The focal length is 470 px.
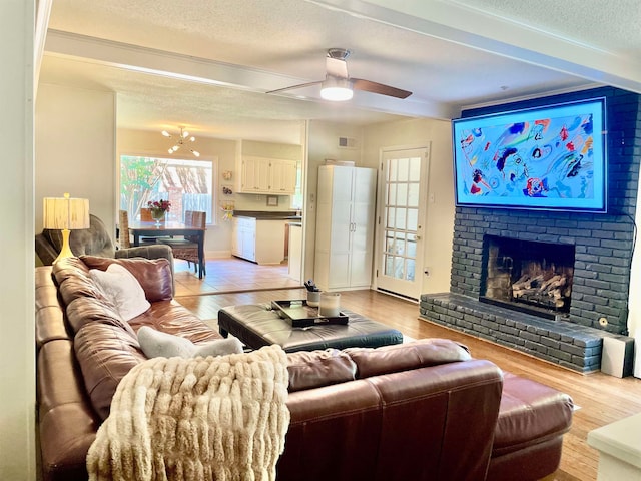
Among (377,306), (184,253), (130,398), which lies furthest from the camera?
(184,253)

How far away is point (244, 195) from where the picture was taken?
31.9 ft

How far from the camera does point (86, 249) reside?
15.1 feet

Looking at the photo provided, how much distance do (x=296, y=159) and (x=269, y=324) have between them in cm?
694

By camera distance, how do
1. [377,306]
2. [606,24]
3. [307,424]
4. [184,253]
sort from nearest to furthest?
[307,424]
[606,24]
[377,306]
[184,253]

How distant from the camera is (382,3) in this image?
2.22 meters

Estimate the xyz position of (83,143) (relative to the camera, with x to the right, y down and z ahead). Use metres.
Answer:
(-2.59, -1.06, 5.10)

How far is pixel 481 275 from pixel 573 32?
2.87m

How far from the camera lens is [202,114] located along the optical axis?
21.5 ft

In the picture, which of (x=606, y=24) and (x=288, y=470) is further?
(x=606, y=24)

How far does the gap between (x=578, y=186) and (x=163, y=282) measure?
364 cm

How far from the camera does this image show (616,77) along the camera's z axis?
10.8 feet

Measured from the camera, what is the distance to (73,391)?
132 centimetres

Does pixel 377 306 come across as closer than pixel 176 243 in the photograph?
Yes

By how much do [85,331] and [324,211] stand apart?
5060 millimetres

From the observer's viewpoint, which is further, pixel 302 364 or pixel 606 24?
pixel 606 24

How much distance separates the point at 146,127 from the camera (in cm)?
816

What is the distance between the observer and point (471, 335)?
15.5 feet

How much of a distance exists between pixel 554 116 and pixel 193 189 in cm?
705

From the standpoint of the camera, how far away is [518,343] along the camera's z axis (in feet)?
14.0

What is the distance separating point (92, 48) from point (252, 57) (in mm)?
1211

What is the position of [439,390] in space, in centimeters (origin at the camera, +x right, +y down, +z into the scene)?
(42, 53, 165)

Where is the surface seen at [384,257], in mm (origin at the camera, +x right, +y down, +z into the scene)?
(930, 242, 6812)
